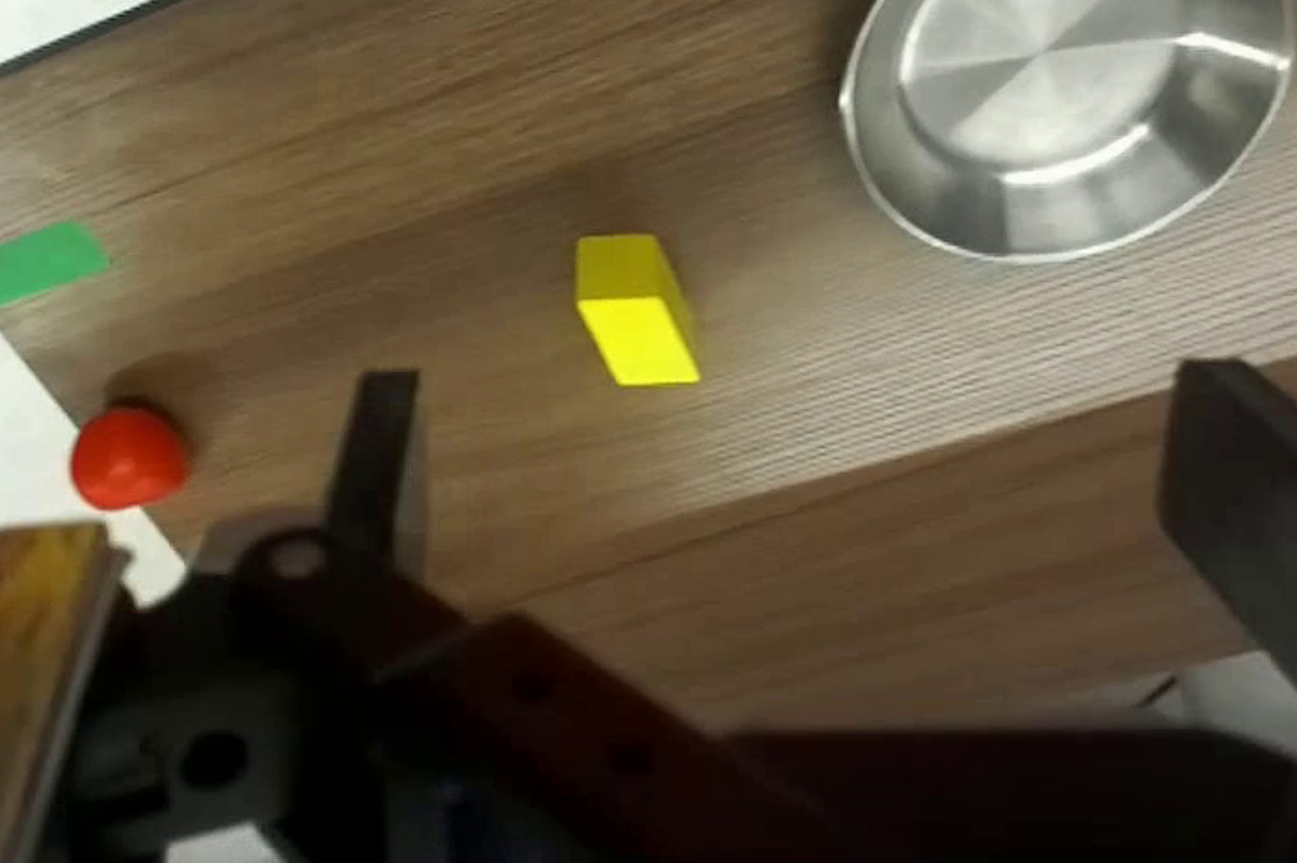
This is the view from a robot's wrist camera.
(1) Does the yellow block at pixel column 626, row 292 measure less than 2cm in width?
Solution: no
(2) In the photo, does the yellow block at pixel column 626, row 292 lie right or left of the silver pan at pixel column 1072, row 47?
Solution: left
(3) Which direction, right or left, would a robot push the green tape strip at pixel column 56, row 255 to get it to the silver pan at pixel column 1072, row 47?
Solution: right
(4) Is the red ball more than 10cm in width?
Solution: no
(5) which way must the red ball travel sideways to end up centred in the photo?
Solution: right
(6) In the camera image, is the red ball up or down from the green tape strip?
Solution: down
